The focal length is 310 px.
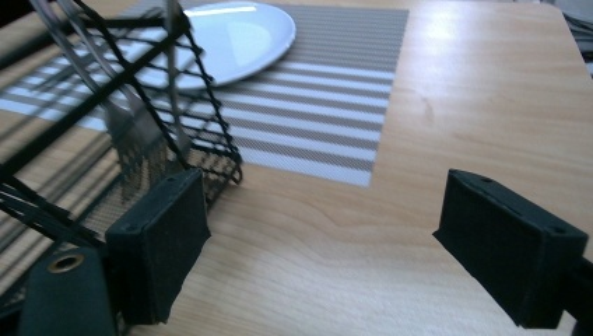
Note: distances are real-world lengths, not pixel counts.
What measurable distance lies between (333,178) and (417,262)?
0.082m

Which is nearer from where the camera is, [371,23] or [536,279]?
[536,279]

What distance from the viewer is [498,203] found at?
74mm

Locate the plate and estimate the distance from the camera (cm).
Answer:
[241,32], 39.1 cm

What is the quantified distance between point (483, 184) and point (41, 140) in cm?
13.2

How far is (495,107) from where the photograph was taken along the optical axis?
0.266 m

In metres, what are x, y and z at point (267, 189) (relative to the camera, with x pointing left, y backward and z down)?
(0.021, -0.231, 0.017)

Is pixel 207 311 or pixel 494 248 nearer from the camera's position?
pixel 494 248

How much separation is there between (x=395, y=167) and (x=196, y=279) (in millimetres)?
162

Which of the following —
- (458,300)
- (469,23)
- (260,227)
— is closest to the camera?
(458,300)

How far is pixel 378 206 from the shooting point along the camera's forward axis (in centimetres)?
21.3

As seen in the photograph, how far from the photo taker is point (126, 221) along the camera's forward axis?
66 mm

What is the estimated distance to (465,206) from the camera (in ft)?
0.279

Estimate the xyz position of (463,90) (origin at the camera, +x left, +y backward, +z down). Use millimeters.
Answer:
(-158, -285, -73)

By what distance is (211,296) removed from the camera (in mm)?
184

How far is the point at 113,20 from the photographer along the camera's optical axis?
0.158 metres

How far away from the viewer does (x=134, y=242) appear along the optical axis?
0.062 meters

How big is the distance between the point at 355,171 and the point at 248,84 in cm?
15.8
